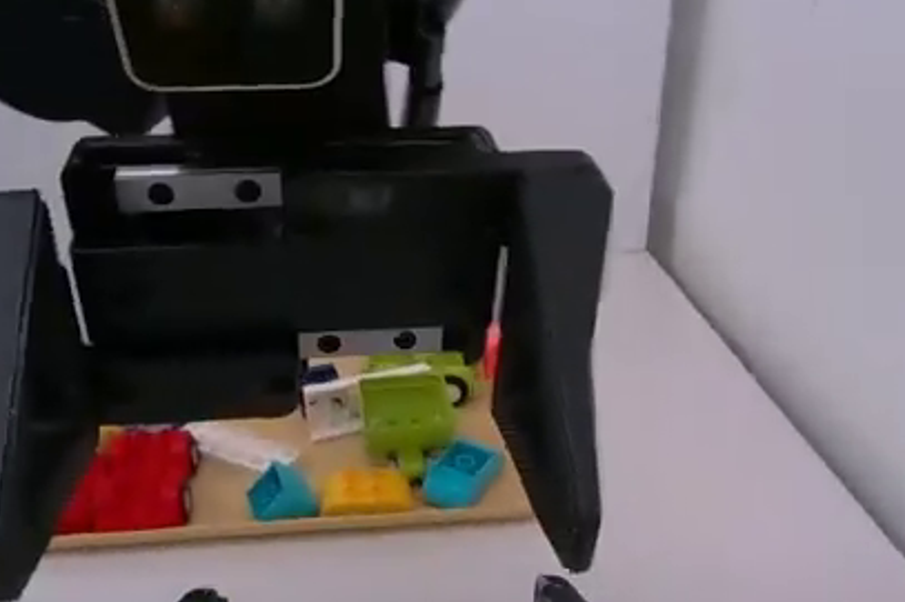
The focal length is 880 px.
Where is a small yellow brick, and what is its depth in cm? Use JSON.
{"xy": [365, 489], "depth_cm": 57.0}
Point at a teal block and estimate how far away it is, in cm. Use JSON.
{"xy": [281, 494], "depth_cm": 56.0}
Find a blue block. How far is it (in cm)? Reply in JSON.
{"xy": [459, 472], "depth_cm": 58.2}
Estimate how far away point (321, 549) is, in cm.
55.3
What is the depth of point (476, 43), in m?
0.798
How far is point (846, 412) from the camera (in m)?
0.616
